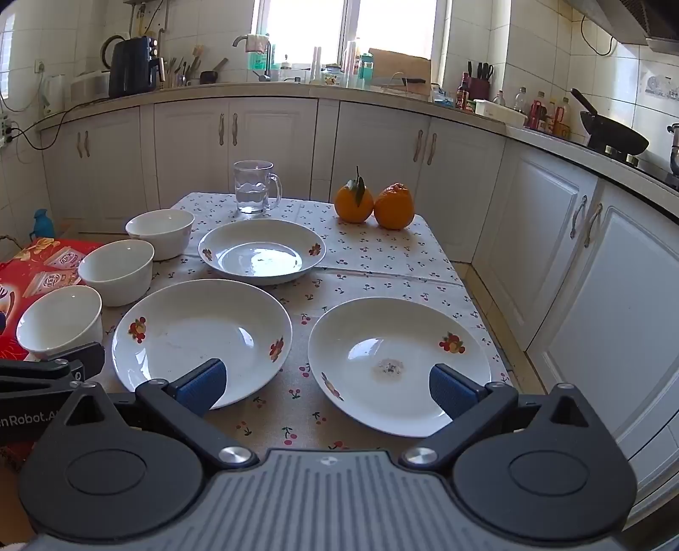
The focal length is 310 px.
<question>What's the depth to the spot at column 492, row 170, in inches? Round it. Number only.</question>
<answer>49</answer>
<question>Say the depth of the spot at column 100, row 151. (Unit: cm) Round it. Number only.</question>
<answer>119</answer>
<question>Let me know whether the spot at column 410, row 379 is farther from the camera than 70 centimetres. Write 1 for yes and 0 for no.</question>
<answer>0</answer>
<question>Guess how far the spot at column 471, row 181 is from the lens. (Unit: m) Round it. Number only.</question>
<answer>1.29</answer>
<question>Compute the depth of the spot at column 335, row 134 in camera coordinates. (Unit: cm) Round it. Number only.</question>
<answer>121</answer>
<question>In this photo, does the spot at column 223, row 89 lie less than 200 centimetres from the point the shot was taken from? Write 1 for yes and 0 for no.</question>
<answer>1</answer>
